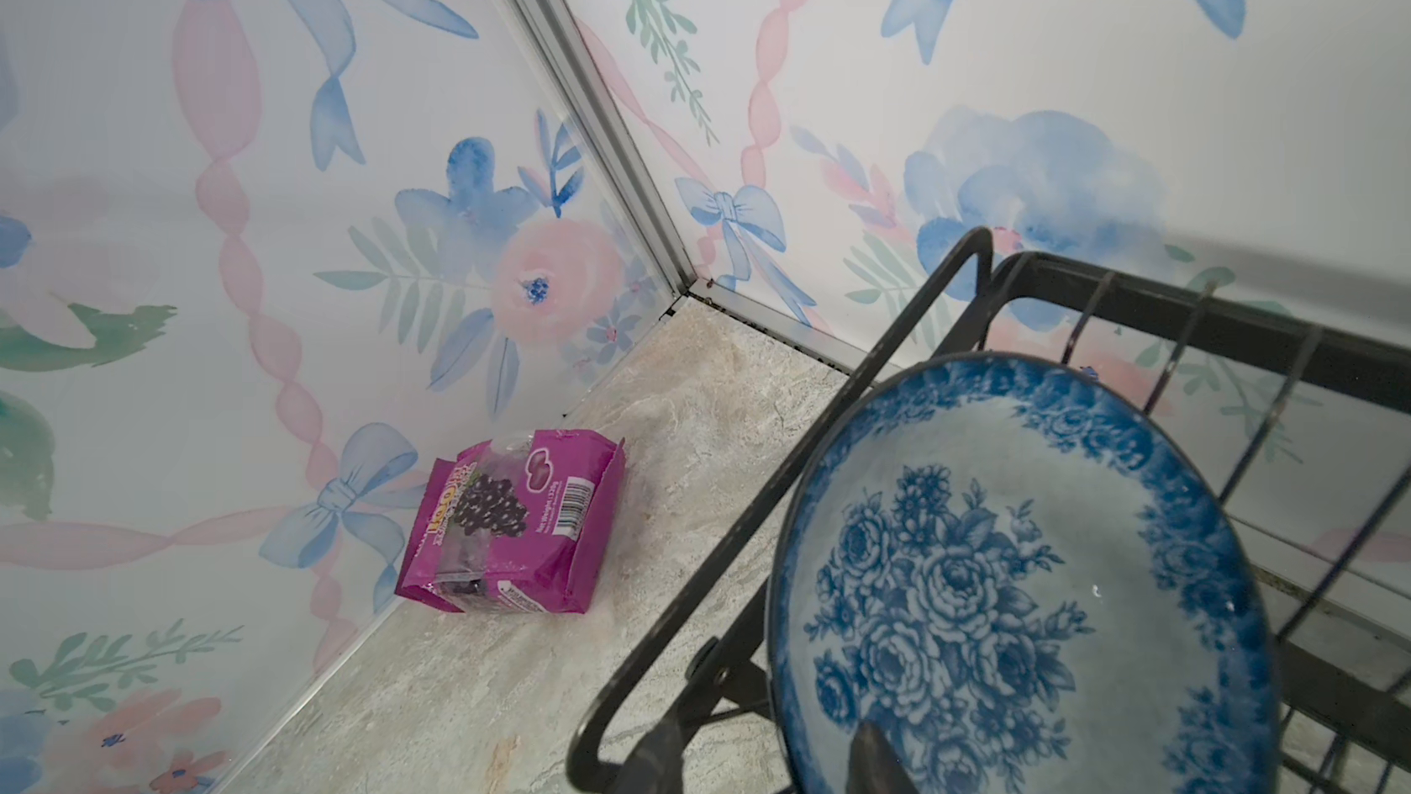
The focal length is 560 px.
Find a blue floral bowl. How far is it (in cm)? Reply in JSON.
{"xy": [1017, 606], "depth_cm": 14.9}
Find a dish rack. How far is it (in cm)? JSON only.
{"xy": [1364, 364], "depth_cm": 14.0}
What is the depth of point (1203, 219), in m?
0.258
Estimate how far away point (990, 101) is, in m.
0.288
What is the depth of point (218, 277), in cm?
39.2
